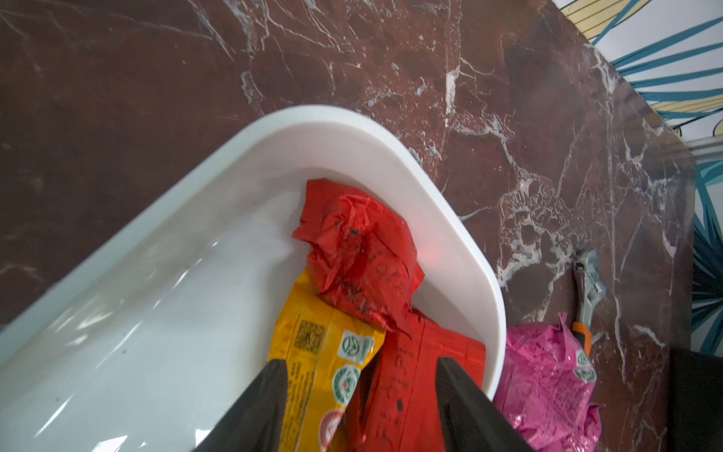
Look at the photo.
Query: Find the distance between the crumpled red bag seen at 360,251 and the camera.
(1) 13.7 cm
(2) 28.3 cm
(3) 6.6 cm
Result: 1
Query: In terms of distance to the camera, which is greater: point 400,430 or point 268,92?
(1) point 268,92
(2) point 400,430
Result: 1
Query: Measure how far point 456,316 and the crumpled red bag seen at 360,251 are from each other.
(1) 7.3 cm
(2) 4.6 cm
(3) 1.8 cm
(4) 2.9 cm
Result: 1
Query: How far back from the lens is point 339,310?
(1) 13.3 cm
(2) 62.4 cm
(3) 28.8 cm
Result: 1
